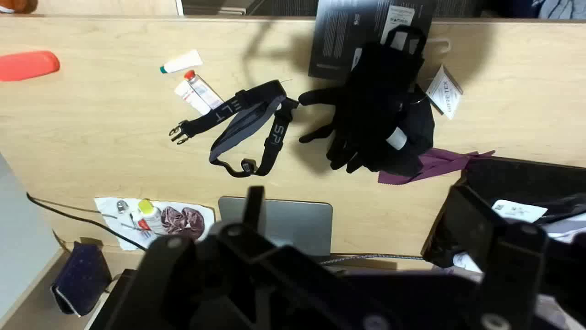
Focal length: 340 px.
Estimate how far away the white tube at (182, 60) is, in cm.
55.2
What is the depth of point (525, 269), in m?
0.089
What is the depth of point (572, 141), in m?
0.547
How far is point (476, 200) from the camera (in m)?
0.140
